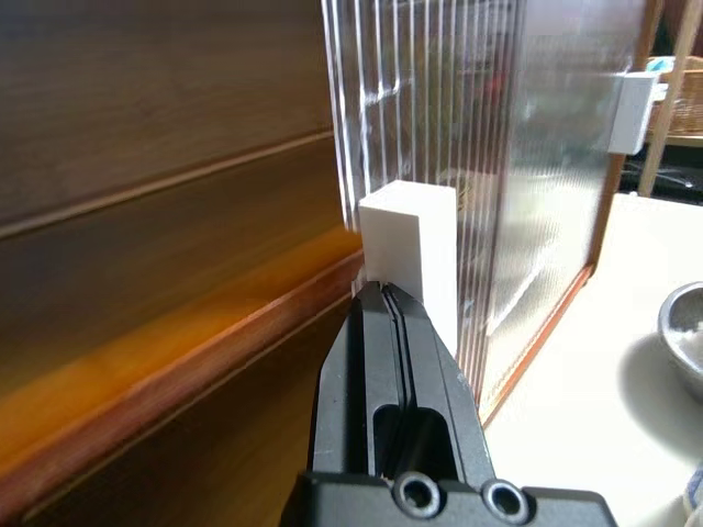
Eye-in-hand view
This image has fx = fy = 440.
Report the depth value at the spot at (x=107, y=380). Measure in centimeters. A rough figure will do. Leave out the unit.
11

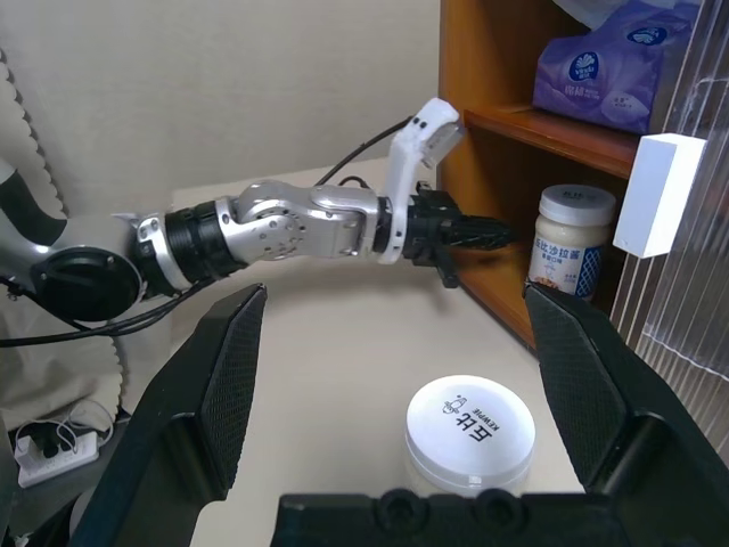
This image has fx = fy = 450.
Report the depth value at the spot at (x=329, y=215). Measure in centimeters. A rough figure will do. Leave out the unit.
33

